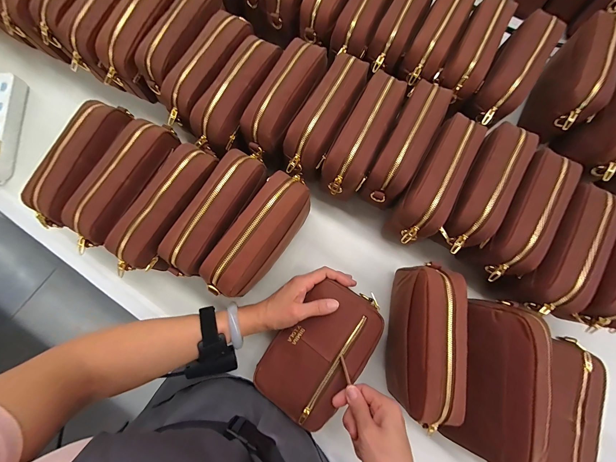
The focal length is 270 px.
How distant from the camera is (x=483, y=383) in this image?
1.165 ft

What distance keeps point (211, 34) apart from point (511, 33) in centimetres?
52.0

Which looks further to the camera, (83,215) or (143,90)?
(143,90)

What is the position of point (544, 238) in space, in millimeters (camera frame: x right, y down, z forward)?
(313, 10, 358)

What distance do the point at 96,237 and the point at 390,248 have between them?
45.7 cm

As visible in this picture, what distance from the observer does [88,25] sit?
42.6 cm

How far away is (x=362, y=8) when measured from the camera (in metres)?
0.438

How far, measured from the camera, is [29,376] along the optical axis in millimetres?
241

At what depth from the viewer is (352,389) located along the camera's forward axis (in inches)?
13.87

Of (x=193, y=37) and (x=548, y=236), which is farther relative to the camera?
(x=193, y=37)

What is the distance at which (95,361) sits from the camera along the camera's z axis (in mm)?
282

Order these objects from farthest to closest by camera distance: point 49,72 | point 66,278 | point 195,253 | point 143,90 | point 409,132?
point 66,278 > point 49,72 > point 143,90 > point 409,132 > point 195,253

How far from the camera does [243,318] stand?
1.240ft

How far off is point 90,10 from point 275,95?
33.6cm

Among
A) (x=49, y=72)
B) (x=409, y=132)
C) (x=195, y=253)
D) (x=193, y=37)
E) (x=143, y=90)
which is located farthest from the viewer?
(x=49, y=72)

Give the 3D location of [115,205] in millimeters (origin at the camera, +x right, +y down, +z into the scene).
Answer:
(-268, -36, 373)

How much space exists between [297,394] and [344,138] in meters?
0.363

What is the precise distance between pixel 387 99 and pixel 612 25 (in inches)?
15.56

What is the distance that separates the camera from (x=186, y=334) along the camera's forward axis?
1.135 feet

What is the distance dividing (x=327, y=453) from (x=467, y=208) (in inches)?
17.15

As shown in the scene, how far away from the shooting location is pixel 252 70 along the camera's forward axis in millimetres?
412

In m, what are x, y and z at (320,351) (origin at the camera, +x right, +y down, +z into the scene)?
(0.018, 0.169, 0.377)
